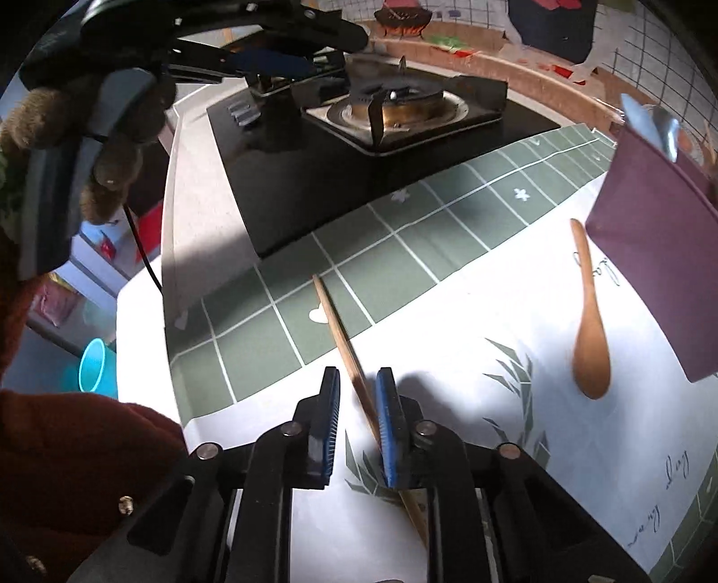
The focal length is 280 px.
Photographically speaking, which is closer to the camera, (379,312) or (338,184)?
(379,312)

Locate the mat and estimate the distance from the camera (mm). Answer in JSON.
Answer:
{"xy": [530, 314], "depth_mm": 144}

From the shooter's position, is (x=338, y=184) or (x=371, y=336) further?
(x=338, y=184)

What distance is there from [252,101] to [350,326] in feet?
1.867

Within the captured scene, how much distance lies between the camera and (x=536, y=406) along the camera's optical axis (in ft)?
0.390

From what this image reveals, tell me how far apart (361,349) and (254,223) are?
5.69 inches

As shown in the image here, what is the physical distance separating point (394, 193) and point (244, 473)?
0.202 metres

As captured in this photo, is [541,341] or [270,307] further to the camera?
[270,307]

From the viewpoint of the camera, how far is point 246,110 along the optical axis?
1.110 ft

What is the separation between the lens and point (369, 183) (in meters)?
0.215

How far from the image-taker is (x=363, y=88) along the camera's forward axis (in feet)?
0.908

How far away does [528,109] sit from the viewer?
0.883 ft

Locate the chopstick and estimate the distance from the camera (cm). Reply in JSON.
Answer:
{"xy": [343, 339], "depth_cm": 15.6}

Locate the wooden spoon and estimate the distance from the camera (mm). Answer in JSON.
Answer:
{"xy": [590, 323], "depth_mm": 131}

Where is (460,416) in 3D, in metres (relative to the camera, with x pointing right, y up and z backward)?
(0.052, -0.057, -0.126)

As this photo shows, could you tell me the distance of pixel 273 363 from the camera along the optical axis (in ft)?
0.511

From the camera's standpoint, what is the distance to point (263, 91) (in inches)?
17.43

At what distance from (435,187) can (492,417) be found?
17.0 cm

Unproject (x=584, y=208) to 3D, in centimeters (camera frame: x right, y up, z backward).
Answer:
(20.5, 8.7, -17.5)

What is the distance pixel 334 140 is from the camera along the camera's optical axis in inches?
10.31
